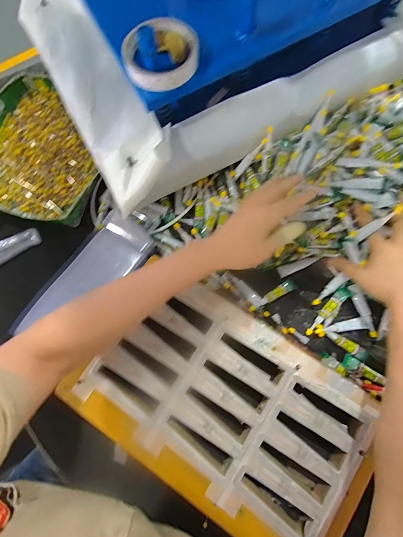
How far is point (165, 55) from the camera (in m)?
0.318
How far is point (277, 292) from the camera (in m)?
0.417
